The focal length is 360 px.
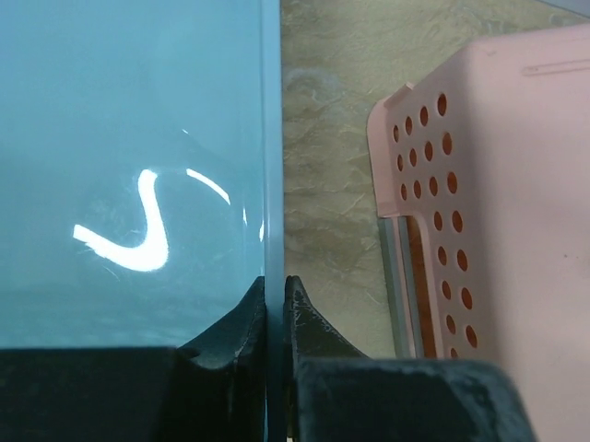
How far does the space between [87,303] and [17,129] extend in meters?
0.09

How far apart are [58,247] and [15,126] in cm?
6.3

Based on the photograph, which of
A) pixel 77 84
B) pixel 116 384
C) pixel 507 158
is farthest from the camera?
pixel 77 84

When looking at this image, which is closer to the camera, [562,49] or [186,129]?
[562,49]

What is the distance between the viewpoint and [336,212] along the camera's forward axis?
193 millimetres

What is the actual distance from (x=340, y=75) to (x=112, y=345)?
18.4 cm

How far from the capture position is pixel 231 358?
0.07 metres

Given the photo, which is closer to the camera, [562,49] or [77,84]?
[562,49]

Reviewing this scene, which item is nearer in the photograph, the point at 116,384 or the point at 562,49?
the point at 116,384

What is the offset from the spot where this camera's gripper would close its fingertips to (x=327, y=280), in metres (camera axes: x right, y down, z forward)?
(0.023, 0.006, 0.046)

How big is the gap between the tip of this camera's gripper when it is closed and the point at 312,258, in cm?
4.8

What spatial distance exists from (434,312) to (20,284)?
0.661 feet

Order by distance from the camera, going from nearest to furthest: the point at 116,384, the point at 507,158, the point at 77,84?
the point at 116,384
the point at 507,158
the point at 77,84

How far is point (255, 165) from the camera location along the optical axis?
0.588ft

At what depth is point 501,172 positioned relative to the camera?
0.368 feet

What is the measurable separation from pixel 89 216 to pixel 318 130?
125 millimetres

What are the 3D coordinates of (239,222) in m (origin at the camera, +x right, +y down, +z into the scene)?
(-0.030, -0.001, 0.180)

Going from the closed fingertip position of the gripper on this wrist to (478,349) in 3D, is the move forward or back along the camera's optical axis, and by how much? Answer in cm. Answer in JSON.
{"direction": "back", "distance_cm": 2.1}

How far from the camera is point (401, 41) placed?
0.19 m

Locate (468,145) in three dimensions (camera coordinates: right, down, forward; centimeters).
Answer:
(5.6, -2.6, 11.8)

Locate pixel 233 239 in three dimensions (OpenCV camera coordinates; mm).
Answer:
(-33, 8, 180)

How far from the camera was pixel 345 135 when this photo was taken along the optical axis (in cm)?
19.3

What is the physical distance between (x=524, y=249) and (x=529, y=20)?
156 mm

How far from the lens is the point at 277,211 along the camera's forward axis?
4.75 inches

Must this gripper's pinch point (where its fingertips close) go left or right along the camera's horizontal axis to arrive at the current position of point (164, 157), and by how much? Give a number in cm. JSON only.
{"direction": "left", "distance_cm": 5.9}

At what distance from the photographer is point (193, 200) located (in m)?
0.18

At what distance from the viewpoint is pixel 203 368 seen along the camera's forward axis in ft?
0.14
